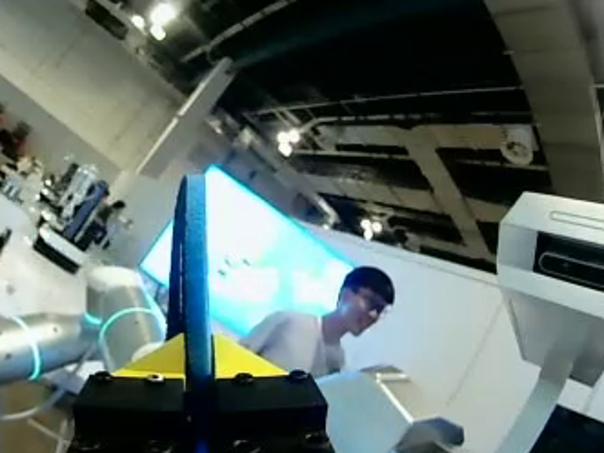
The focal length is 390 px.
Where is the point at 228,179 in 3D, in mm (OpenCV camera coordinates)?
(-374, -241, 1932)

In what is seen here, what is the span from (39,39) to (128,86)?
1.992 metres

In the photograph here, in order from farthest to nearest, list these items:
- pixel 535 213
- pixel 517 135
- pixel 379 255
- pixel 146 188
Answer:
1. pixel 146 188
2. pixel 517 135
3. pixel 379 255
4. pixel 535 213

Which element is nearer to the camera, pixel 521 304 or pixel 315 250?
pixel 521 304

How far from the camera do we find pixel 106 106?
606.7 centimetres

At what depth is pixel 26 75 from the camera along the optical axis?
200.05 inches

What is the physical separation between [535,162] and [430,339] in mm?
3581

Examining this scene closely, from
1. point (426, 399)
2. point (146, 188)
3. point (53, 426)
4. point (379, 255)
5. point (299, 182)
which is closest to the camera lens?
point (426, 399)

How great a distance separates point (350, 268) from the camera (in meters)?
2.057

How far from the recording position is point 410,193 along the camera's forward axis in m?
6.666

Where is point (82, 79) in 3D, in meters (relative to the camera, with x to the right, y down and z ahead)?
(-3.857, -2.655, 5.734)

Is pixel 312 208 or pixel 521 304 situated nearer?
pixel 521 304

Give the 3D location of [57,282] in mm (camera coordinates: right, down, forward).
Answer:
(-2564, 672, 3495)

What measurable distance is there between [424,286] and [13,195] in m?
3.977

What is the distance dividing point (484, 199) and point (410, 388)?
585.5 cm

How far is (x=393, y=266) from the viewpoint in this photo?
9.962 ft

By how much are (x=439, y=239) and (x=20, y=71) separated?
8.304 metres

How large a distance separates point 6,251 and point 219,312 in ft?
9.257

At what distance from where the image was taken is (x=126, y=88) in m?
6.261

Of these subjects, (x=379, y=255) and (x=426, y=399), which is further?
(x=379, y=255)

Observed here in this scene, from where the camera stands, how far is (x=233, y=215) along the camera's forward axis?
193.7cm

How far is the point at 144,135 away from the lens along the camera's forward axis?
656.9 cm

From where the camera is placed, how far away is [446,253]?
22.823 feet
